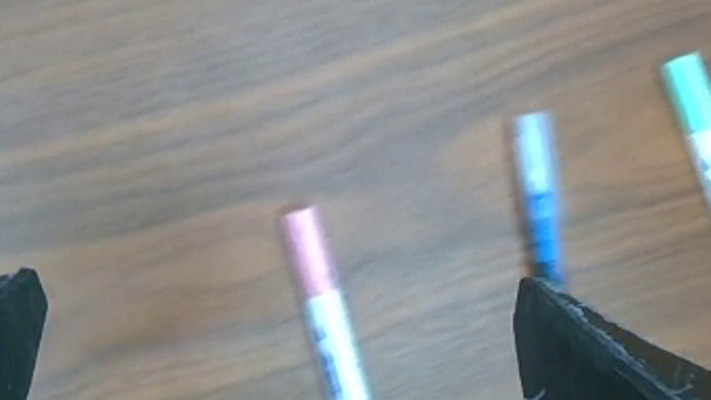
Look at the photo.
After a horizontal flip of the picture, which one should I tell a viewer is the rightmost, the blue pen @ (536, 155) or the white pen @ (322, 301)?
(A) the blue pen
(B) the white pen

B

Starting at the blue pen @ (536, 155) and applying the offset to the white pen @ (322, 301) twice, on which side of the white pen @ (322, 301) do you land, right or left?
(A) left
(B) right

A

